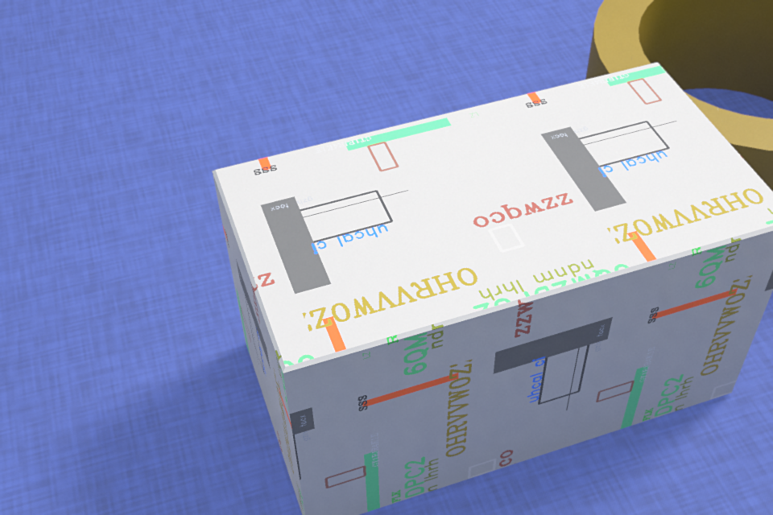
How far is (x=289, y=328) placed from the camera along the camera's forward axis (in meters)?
0.22

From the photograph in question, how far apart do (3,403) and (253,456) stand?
0.246 ft

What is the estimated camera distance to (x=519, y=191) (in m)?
0.24

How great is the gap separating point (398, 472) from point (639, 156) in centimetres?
9.9

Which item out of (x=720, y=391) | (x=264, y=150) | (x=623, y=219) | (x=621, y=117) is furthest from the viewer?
(x=264, y=150)

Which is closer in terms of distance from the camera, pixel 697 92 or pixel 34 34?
pixel 697 92

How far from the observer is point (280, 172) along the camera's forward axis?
0.25 metres

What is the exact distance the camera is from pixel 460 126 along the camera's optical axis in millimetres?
260

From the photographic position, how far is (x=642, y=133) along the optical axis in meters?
0.26

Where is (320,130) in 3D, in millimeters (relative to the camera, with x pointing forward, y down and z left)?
(367, -46, 24)

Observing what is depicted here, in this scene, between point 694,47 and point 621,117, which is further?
point 694,47

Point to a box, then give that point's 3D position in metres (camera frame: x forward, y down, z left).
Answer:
(493, 283), at (0.224, 0.006, -0.024)

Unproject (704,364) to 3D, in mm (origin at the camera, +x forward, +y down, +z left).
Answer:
(269, 28, -84)

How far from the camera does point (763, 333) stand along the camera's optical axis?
301 millimetres

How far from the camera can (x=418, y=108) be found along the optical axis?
375 mm

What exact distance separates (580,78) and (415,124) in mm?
145

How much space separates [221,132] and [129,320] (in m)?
0.09

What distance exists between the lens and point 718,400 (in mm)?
286
